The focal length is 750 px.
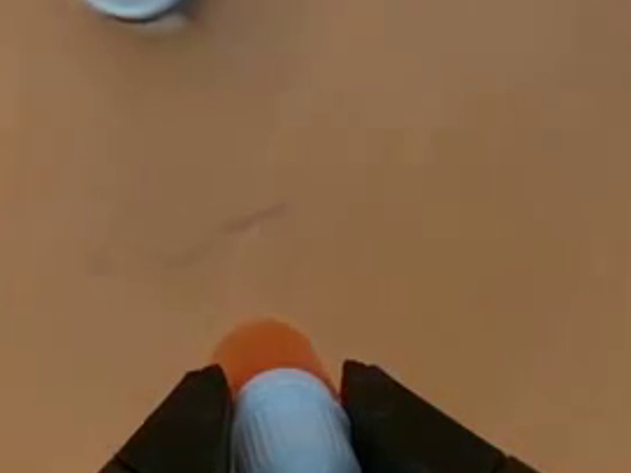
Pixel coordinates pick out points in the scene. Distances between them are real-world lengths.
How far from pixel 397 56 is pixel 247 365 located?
6.5 cm

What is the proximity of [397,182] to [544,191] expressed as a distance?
27 mm

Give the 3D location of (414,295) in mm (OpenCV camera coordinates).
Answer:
(18, 11, 148)

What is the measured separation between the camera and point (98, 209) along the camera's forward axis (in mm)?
140

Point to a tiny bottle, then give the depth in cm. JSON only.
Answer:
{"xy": [286, 455], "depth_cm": 8.3}

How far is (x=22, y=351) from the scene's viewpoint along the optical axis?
0.470 feet

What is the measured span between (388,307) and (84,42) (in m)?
0.076

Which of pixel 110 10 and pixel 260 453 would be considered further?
pixel 110 10

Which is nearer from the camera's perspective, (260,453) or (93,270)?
(260,453)

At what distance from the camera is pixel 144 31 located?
0.135 metres

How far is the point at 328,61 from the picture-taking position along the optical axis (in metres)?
0.139

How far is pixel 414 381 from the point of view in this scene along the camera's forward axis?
0.151 metres

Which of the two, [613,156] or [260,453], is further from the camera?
[613,156]

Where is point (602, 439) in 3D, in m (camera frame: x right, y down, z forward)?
(0.055, 0.040, 0.156)

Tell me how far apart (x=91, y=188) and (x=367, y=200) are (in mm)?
52

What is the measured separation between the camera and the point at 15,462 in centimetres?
14.7

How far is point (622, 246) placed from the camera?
14.9 cm

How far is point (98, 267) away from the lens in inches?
5.59
